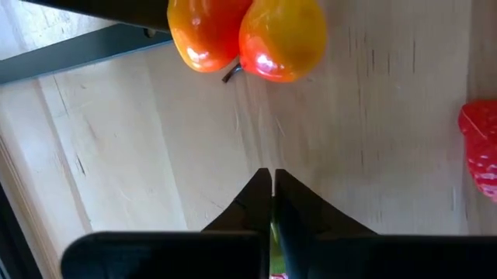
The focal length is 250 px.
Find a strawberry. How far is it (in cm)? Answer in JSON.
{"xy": [478, 111], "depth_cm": 8.1}
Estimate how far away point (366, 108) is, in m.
0.10
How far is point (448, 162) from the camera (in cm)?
9.5
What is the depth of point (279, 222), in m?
0.09
